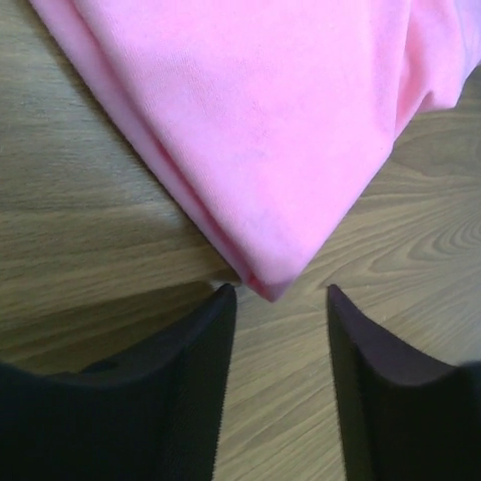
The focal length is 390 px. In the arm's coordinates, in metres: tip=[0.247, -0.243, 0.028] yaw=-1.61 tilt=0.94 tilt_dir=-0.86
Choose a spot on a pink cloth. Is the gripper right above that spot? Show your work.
Pink cloth: pixel (265, 109)
Spot straight below the gripper: (271, 285)
Gap right in the picture ≈ -0.002 m
Gap up in the picture ≈ 0.065 m
Picture right, in the arm's axes = (cos(yaw), sin(yaw)) = (cos(-1.61), sin(-1.61)) = (-0.039, -0.999)
Picture up, in the arm's axes = (-sin(yaw), cos(yaw)) = (0.999, -0.039)
Move = gap right × picture right + gap up × picture up = -0.002 × (-0.039, -0.999) + 0.065 × (0.999, -0.039) = (0.065, -0.001) m
New position = tip + move = (0.247, -0.243) + (0.065, -0.001) = (0.312, -0.244) m
Distance to move = √(0.065² + (-0.001)²) = 0.065 m
Lined up (within 0.02 m)? 0.065 ≥ 0.02, so no
